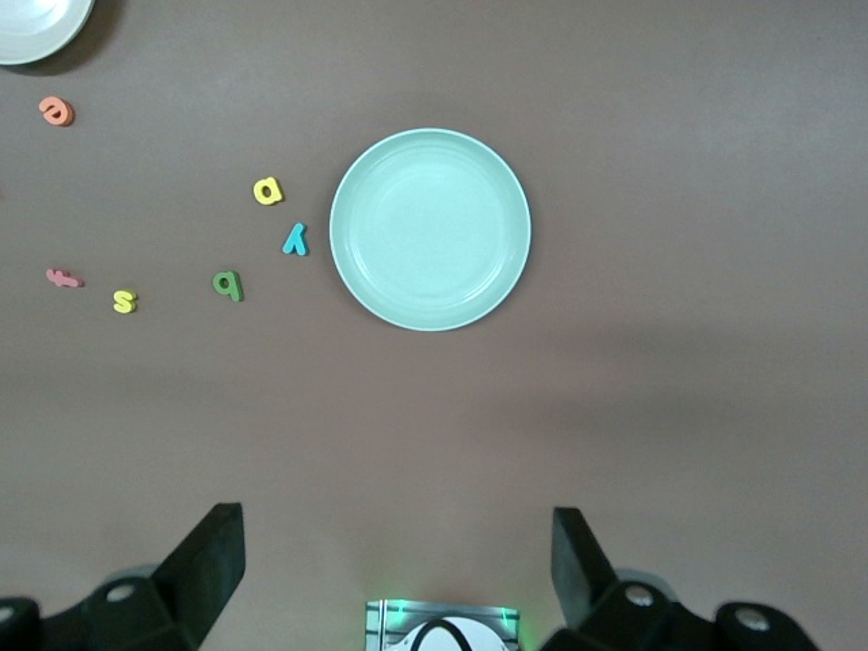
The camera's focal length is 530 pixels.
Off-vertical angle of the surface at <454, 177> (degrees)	86°
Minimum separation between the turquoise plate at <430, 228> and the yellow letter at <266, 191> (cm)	5.7 centimetres
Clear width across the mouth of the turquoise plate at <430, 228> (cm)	18.9 centimetres
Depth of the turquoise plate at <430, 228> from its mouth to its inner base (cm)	2.1 centimetres
